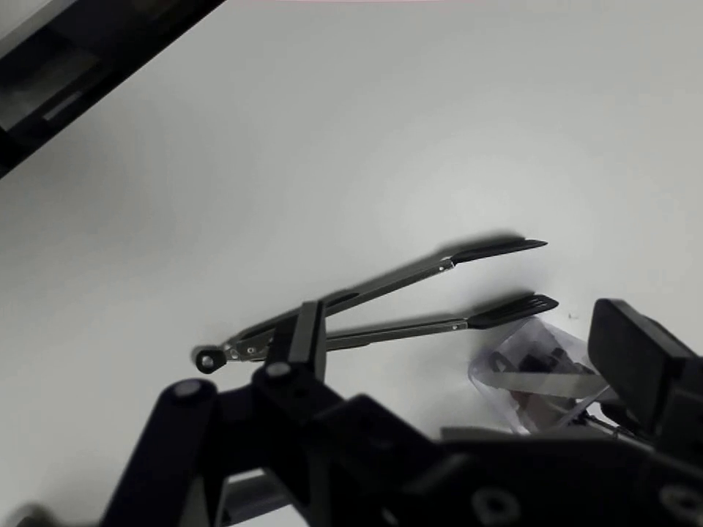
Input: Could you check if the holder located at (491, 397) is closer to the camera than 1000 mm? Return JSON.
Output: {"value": true}
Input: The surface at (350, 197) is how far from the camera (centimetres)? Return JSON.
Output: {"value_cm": 48}
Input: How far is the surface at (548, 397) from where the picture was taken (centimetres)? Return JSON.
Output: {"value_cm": 48}
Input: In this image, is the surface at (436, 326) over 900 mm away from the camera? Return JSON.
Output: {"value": false}
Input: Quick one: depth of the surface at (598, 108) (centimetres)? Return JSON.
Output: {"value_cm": 49}
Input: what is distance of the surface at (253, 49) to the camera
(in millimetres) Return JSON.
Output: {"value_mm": 448}
